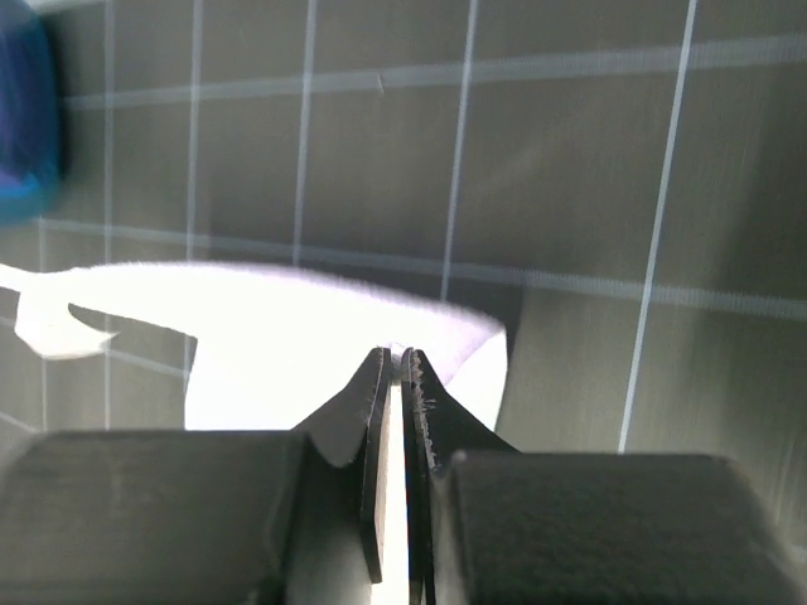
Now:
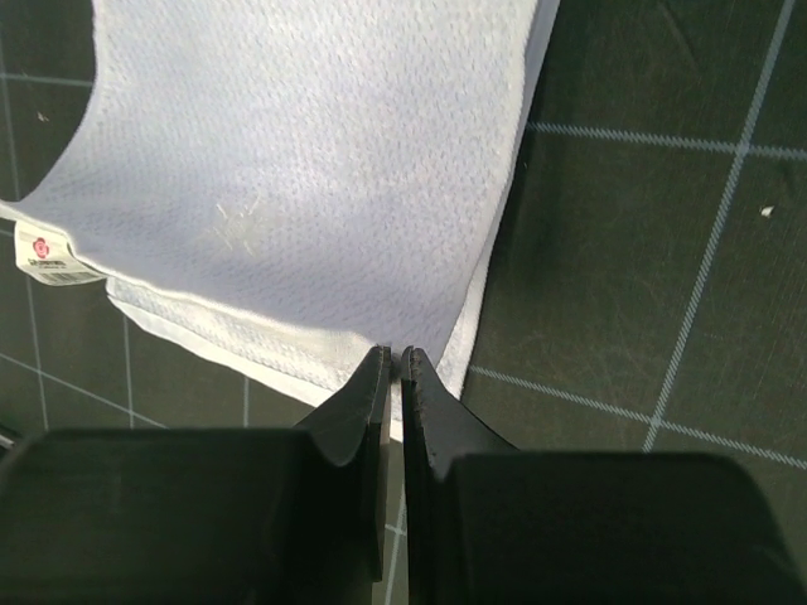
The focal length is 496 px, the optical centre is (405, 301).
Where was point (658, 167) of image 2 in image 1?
out of view
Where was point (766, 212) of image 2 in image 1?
out of view
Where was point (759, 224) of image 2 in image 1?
out of view
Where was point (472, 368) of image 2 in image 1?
out of view
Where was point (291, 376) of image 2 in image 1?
out of view
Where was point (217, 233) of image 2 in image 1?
out of view
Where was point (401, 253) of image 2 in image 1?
out of view
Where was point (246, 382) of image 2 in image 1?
out of view
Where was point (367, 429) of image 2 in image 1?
on the gripper
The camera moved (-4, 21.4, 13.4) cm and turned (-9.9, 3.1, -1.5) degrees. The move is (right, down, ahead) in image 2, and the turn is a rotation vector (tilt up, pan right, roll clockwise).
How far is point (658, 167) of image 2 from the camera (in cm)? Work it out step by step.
Match in image 1: out of view, so can't triangulate
Depth by eye: about 18.1 cm
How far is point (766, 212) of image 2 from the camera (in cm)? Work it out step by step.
Match in image 1: out of view, so can't triangulate
Depth by eye: about 17.1 cm
